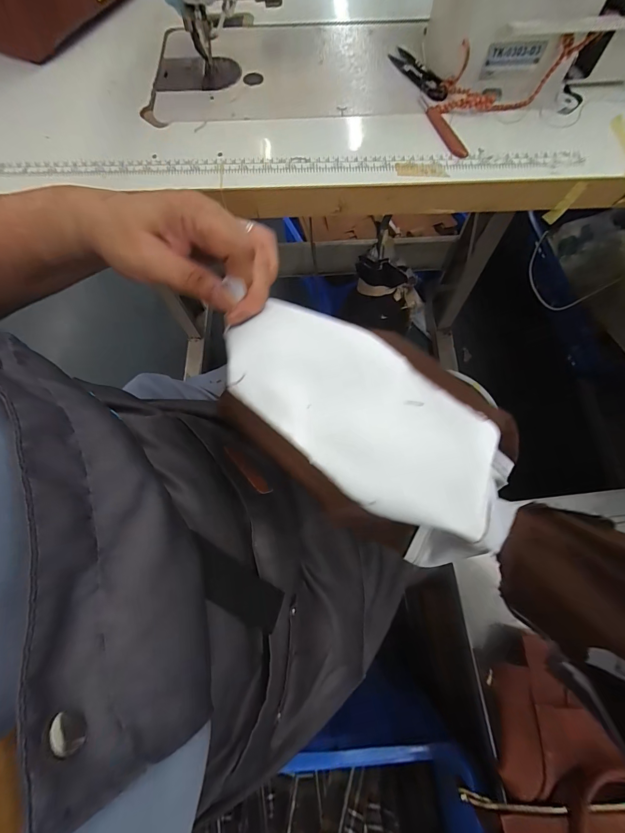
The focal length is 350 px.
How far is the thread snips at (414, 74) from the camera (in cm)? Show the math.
Edge pixels: (390, 53), (443, 100)
Physical size ≈ 8.2 cm
Apparent size = sqrt((443 - 390)^2 + (100 - 53)^2) = 71 px
Distance = focal length * physical size / apparent size = 350 * 8.2 / 71 = 40.4 cm
